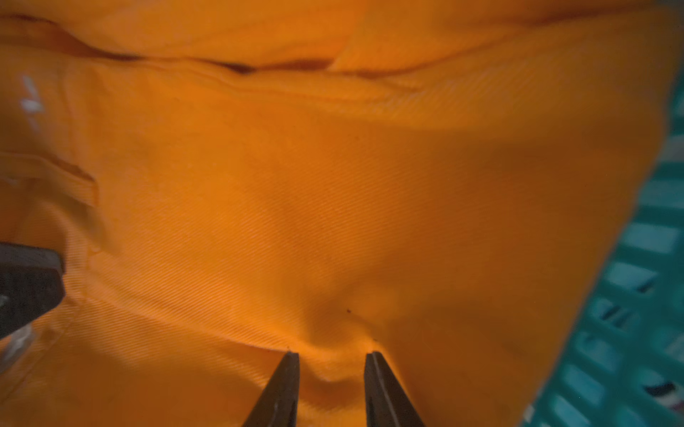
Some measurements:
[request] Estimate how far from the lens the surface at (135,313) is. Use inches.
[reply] Approximately 5.0 in.
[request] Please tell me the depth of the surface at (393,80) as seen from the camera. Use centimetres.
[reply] I'd estimate 8.0 cm.
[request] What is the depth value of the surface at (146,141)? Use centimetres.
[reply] Somewhere near 11.2 cm.
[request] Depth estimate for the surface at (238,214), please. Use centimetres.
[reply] 10.6 cm or so.
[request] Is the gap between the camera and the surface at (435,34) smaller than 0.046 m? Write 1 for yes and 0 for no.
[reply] 0
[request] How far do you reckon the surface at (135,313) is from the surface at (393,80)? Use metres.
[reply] About 0.161 m, straight-line.
